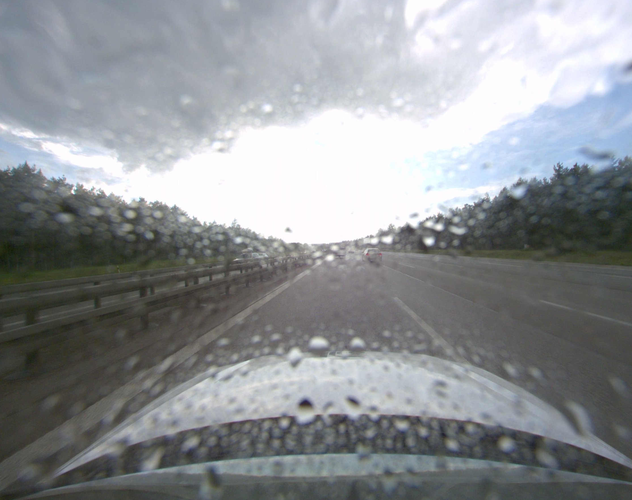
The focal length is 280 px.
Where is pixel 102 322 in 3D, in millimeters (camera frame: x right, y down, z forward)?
(-3205, 1079, 4500)

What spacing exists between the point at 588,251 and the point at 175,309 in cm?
4357

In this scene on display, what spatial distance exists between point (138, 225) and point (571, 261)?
73.1m

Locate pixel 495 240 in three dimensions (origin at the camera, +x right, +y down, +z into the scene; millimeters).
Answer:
(39358, -2064, 56940)

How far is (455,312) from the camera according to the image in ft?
20.1

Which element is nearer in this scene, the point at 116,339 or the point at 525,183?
the point at 116,339

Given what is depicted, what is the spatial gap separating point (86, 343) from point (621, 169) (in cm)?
6332

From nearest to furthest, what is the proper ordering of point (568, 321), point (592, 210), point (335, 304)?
point (568, 321)
point (335, 304)
point (592, 210)

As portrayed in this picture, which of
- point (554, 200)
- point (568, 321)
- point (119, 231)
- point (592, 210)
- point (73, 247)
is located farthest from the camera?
point (119, 231)

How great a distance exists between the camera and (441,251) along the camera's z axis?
54.3 m

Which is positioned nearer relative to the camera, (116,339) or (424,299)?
(116,339)

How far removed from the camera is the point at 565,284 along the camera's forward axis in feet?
32.5

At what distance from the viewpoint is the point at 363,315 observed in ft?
20.5

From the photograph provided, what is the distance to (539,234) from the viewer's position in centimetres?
4145

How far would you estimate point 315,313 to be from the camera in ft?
21.1

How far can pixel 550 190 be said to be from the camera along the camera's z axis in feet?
144

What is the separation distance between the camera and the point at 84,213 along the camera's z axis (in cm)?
5009

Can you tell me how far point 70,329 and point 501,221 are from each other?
6596 cm

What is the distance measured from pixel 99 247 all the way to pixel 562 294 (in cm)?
7295

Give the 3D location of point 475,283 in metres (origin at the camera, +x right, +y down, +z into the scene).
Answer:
(6.43, 1.35, 10.56)

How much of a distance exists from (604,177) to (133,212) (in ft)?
285

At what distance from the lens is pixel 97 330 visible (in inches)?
174

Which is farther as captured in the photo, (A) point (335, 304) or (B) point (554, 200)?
(B) point (554, 200)
